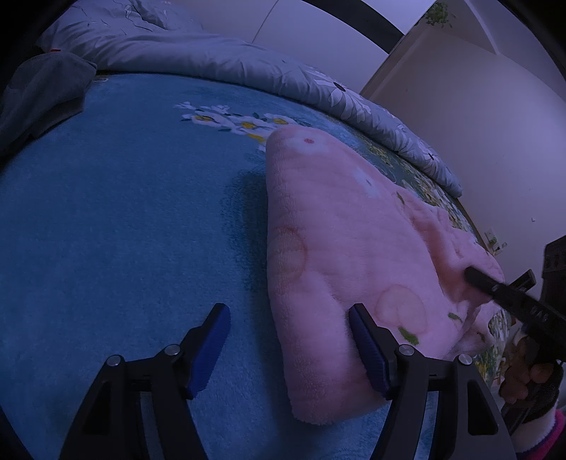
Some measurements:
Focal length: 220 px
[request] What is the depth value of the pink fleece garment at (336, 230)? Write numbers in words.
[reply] five inches
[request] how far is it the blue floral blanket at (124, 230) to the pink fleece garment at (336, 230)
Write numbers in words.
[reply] six inches
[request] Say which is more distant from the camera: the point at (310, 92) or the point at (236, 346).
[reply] the point at (310, 92)
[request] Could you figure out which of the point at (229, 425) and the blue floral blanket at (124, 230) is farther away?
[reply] the blue floral blanket at (124, 230)
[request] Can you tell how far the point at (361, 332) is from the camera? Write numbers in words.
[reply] four inches
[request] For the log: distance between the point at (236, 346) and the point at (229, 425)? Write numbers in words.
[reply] two inches
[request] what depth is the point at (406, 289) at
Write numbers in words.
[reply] five inches
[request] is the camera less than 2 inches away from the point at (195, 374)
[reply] no
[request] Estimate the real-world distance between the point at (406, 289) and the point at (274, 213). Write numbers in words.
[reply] four inches
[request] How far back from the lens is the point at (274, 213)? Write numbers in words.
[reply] five inches
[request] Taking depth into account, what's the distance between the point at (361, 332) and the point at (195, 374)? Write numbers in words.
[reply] three inches
